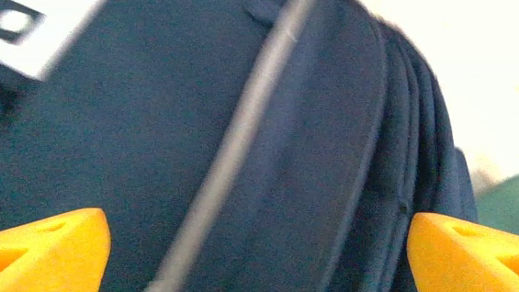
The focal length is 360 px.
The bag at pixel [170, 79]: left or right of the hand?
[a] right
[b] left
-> b
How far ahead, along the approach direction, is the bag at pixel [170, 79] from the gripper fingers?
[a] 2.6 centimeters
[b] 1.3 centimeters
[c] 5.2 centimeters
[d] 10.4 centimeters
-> d
